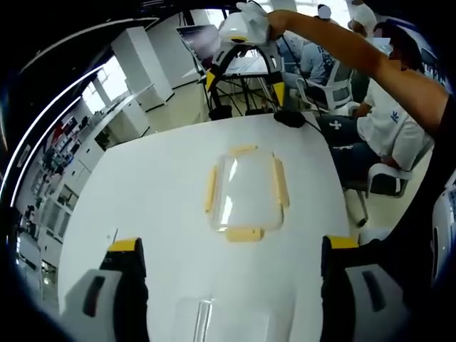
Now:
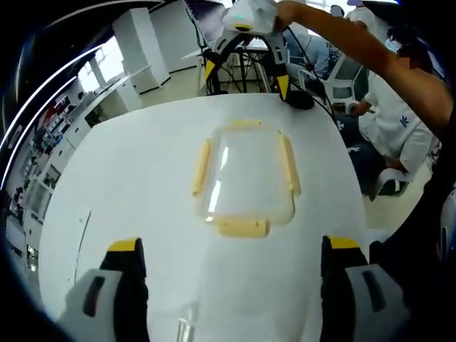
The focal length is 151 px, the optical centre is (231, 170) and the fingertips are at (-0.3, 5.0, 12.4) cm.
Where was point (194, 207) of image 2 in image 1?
[206, 222]
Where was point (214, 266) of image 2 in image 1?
[223, 265]
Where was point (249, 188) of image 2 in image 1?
[248, 204]
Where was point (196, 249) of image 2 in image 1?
[209, 253]
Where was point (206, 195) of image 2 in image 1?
[216, 211]
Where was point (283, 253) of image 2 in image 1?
[274, 252]
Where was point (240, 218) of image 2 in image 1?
[241, 227]
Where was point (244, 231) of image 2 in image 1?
[244, 237]
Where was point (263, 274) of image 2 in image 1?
[259, 269]
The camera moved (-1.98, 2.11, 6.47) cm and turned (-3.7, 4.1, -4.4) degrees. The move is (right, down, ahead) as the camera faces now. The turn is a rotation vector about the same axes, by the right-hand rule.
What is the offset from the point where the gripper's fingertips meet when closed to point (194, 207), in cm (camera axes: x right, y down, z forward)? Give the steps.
Same point in image 1: (206, 222)
Lens distortion: small
Without the rotation = (206, 222) rotated by (3.7, -4.1, 4.4) degrees = (192, 210)
Shift in y = 210 − 207 = 3 px, too small to triangulate
Depth by eye ≈ 22.1 cm
Right of the camera ≈ -5.7 cm
Down from the camera ≈ 5.7 cm
From the fingertips = (right, down, depth) − fingertips = (-5.7, 5.7, 22.1) − (-0.3, 5.0, 12.4) = (-5.4, 0.7, 9.7) cm
Would the fingertips close on that exact spot? no
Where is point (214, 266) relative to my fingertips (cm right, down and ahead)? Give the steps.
Same point in image 1: (223, 265)
Lens distortion: too large to triangulate
Depth by eye ≈ 16.4 cm
Right of the camera ≈ -2.2 cm
Down from the camera ≈ 12.4 cm
From the fingertips = (right, down, depth) − fingertips = (-2.2, 12.4, 16.4) − (-0.3, 5.0, 12.4) = (-1.9, 7.4, 4.0) cm
Would the fingertips close on that exact spot? no
